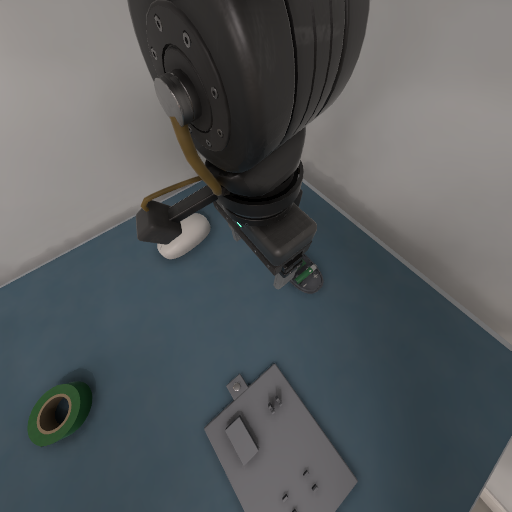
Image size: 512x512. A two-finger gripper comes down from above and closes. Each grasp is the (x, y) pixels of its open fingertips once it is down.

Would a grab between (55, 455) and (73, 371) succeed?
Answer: Yes

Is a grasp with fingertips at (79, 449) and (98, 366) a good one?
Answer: No

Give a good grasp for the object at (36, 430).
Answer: [[60, 450], [68, 374]]

